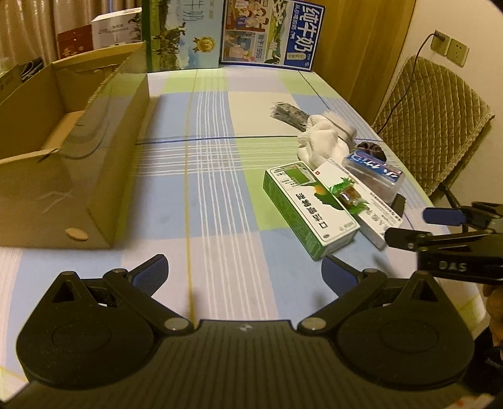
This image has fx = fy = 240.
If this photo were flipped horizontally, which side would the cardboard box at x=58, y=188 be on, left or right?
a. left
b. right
b

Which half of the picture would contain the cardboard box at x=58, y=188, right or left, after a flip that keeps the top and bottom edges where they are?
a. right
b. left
a

